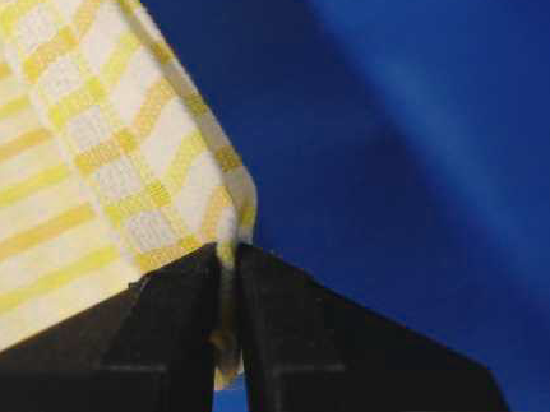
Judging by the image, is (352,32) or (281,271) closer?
(281,271)

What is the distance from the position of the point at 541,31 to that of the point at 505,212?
5.6 centimetres

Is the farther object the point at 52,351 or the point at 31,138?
the point at 31,138

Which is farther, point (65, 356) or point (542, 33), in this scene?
point (542, 33)

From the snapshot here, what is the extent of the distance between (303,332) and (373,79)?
0.152m

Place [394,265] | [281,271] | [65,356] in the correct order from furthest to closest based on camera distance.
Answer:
1. [394,265]
2. [281,271]
3. [65,356]

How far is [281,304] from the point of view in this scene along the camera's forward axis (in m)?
0.114

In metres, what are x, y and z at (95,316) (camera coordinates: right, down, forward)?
(-0.024, 0.015, 0.108)

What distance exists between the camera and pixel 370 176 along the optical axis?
0.762ft

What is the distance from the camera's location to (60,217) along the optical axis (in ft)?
0.725

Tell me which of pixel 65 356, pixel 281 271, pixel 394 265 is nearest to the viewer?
pixel 65 356

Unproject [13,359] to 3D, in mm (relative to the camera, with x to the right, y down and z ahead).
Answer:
(-28, 17, 89)

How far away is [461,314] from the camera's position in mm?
220

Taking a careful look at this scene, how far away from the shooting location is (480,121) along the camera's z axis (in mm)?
237

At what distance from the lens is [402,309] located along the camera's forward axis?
0.220m

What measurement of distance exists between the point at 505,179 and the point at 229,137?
7.8 cm

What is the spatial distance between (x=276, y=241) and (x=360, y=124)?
4.2 centimetres

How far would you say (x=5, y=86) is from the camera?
0.234 m

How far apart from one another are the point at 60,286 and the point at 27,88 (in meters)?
0.057

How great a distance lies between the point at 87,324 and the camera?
0.104 m

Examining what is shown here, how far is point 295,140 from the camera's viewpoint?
236 mm

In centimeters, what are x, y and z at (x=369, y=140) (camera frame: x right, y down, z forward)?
(2.6, -1.8, 23.6)

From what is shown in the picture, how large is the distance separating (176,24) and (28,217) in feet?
0.239
